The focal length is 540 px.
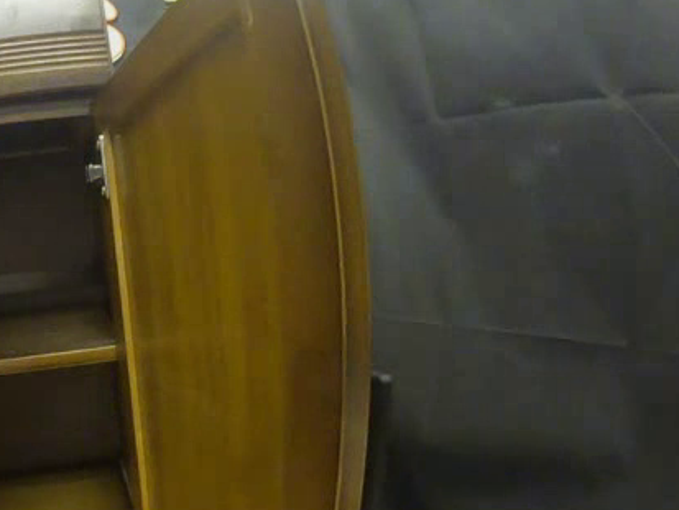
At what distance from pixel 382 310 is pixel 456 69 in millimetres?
531

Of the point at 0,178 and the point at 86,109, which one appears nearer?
the point at 86,109

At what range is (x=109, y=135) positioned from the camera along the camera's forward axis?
0.326 meters

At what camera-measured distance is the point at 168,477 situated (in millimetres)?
293

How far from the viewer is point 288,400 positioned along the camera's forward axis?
6.51 inches

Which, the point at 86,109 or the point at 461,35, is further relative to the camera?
the point at 461,35

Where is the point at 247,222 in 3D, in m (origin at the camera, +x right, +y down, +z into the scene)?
(-0.031, -0.013, 0.181)

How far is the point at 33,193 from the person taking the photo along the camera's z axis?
54.7 centimetres

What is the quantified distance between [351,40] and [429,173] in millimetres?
408

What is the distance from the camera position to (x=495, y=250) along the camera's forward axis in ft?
2.769

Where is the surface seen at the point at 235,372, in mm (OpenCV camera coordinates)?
(-40, 53, 200)

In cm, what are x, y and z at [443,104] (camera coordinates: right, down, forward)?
(21.0, -30.6, 92.1)

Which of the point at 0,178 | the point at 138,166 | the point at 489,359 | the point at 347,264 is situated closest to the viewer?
the point at 347,264

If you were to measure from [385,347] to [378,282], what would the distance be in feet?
0.464

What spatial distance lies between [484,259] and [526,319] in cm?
13.3

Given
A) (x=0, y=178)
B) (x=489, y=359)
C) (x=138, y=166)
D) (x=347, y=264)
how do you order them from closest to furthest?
(x=347, y=264), (x=138, y=166), (x=0, y=178), (x=489, y=359)

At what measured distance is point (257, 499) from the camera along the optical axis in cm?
18.7

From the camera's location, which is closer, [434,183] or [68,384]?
[68,384]

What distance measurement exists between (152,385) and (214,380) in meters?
0.109

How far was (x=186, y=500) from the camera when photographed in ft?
0.868

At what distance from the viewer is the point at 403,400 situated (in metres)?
0.956

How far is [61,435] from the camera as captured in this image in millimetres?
566

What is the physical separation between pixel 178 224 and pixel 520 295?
0.676m
